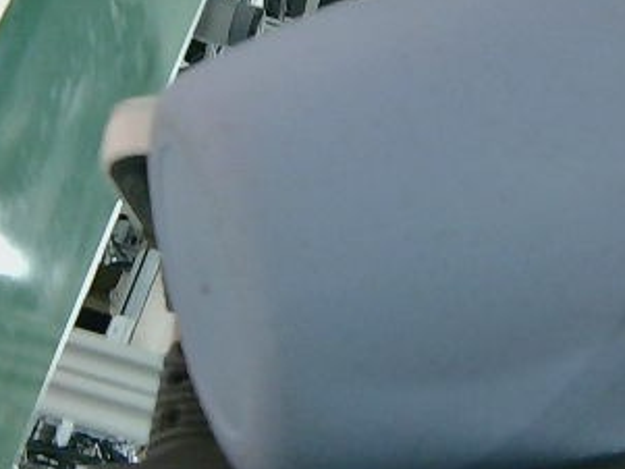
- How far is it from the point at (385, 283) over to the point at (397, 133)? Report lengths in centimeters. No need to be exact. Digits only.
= 2
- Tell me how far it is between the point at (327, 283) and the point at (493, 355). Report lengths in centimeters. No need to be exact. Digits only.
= 2
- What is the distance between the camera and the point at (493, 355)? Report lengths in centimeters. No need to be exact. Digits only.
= 12
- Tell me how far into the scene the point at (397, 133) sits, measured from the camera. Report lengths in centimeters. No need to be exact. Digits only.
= 12
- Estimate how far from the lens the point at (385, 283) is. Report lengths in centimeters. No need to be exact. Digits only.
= 12
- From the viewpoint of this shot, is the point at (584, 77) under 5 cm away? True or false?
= False.
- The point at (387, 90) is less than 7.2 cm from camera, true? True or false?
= False.
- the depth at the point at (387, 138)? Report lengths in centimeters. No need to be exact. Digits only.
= 12
